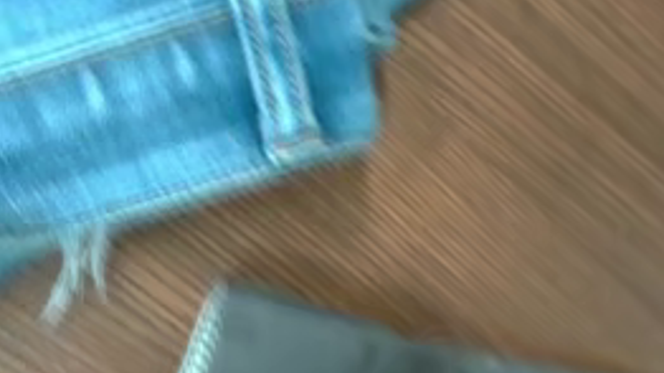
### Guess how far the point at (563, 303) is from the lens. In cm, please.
26.4

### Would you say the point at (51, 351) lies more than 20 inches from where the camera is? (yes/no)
no

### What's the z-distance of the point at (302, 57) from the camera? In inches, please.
7.1

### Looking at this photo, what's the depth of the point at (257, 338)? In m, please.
0.236

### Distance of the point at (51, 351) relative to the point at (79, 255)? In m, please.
0.027

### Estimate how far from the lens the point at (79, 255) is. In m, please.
0.222

